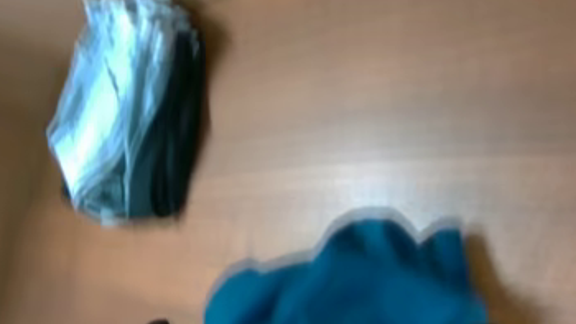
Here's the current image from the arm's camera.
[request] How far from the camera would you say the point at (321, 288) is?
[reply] ~0.336 m
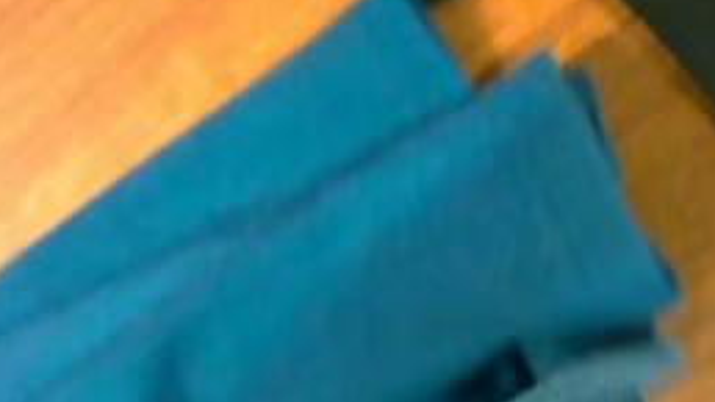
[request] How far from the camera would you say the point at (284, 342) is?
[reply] ~0.290 m
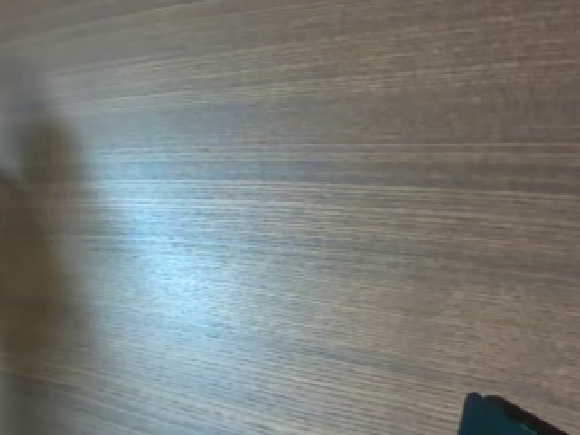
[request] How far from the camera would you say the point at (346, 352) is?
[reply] ~0.330 m
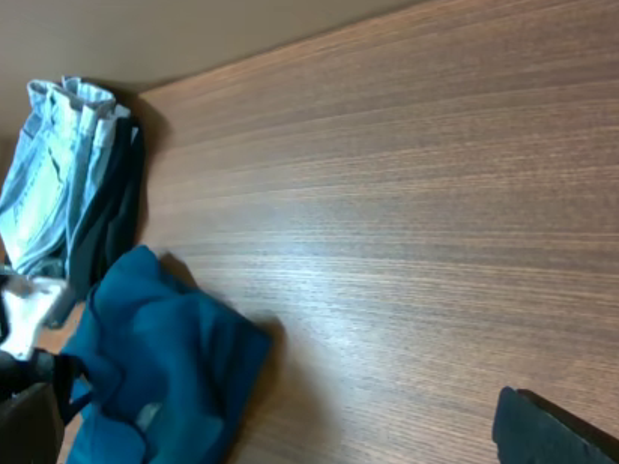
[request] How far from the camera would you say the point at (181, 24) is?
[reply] ~0.506 m
